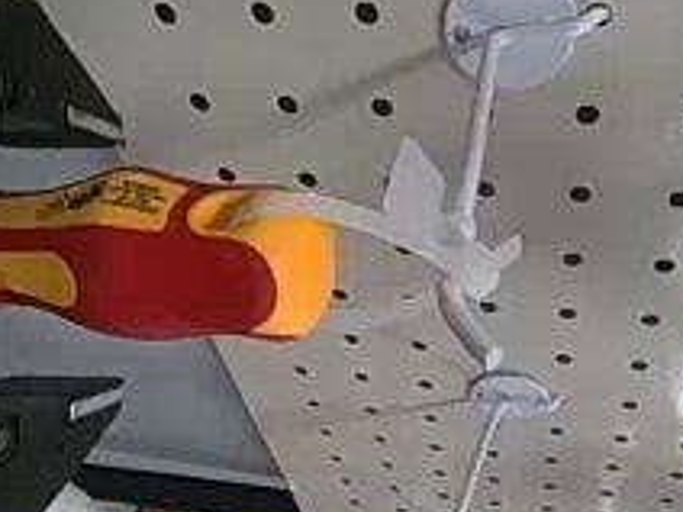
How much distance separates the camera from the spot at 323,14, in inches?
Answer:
Roughly 7.3 inches
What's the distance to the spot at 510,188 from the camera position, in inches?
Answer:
Roughly 8.3 inches
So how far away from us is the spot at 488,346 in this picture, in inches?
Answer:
Roughly 4.1 inches
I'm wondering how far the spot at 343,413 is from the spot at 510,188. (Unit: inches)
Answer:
Roughly 6.8 inches
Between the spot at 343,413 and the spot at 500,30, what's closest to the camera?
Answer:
The spot at 500,30
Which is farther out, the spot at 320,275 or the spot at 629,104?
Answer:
The spot at 629,104
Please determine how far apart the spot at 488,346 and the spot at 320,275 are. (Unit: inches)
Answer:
Roughly 1.3 inches
